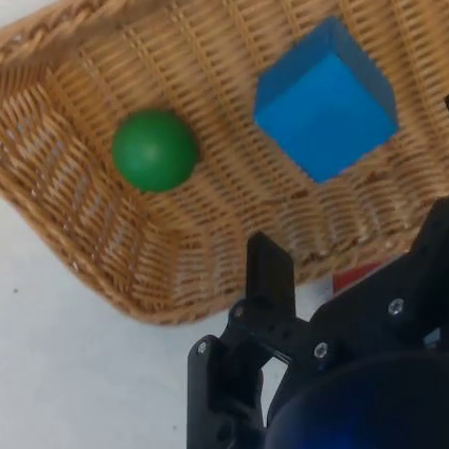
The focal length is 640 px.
The blue cube is at a depth of 11.3 inches.
To fit around the green ball, the fingers should spread 1.7 inches.
The basket appears at a camera distance of 13.6 inches.
The green ball lies at roughly 12.8 inches from the camera.
